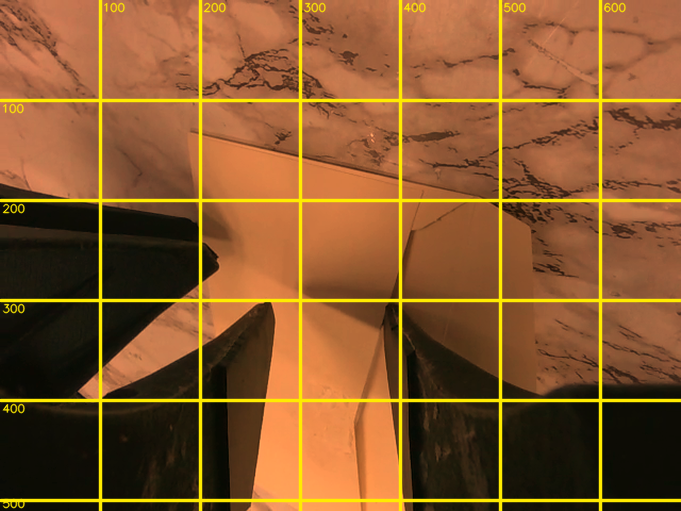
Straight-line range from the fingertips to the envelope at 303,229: 32 millimetres.
